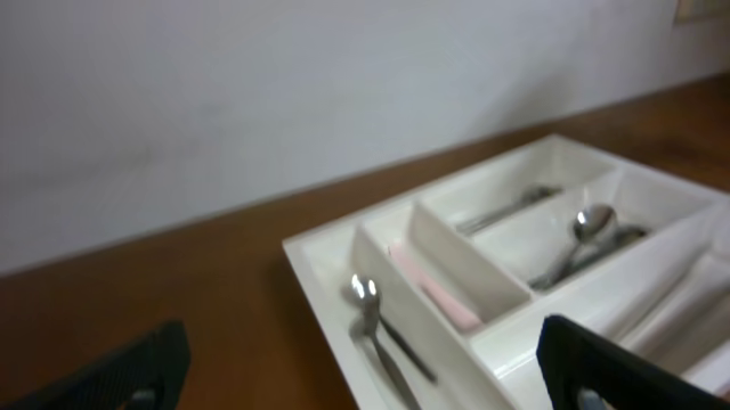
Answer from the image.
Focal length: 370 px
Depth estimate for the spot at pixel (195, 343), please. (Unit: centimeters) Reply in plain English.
The spot at pixel (195, 343) has a depth from the camera of 39.4 centimeters.
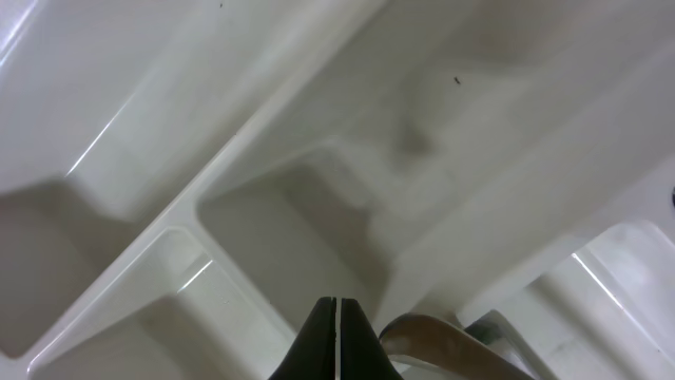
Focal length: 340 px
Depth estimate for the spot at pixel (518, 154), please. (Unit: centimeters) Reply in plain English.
The spot at pixel (518, 154) has a depth from the camera of 13.3 centimeters.
